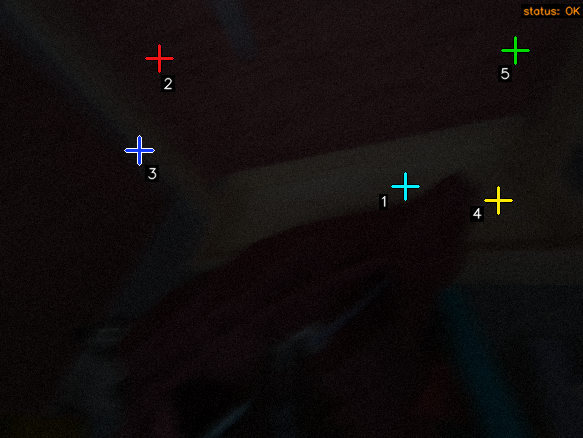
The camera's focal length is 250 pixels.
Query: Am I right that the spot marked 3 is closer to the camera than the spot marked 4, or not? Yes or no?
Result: No
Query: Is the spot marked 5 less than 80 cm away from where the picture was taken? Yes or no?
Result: Yes
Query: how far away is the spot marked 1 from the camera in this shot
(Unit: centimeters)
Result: 45.0 cm
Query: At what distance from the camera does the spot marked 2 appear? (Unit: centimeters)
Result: 47.5 cm
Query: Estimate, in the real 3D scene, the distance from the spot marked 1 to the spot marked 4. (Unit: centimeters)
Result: 12.9 cm
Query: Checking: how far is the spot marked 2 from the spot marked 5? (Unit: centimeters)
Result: 59.5 cm
